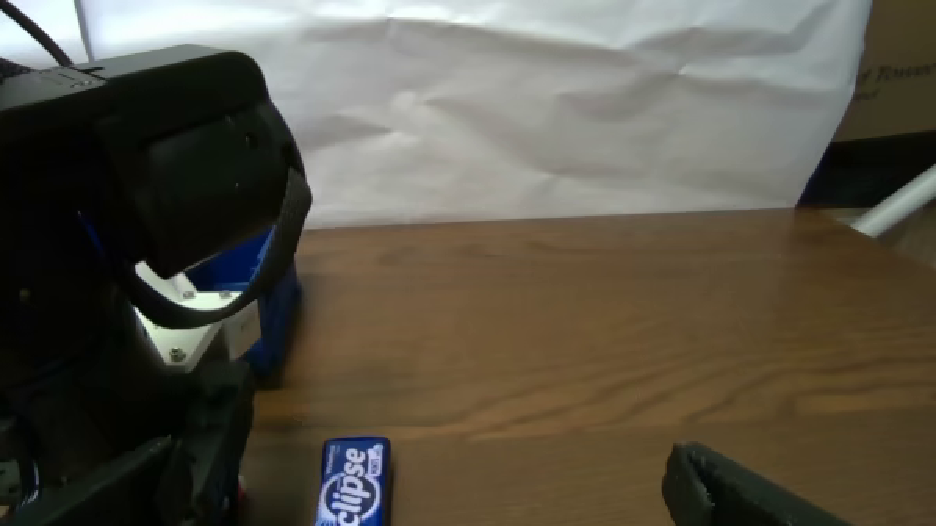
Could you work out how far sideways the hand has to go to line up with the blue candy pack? For the blue candy pack: 42 millimeters left.
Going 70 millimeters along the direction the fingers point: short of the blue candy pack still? Yep
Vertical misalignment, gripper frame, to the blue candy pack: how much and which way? Moving 147 millimeters down aligns it.
